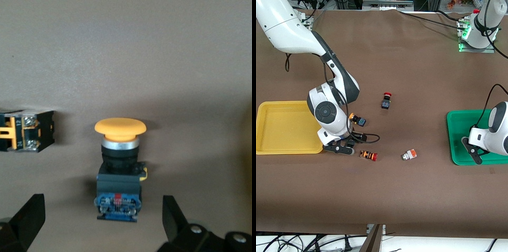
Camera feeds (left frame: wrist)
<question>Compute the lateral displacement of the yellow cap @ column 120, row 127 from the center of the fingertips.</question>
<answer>1.1 centimeters to the right</answer>
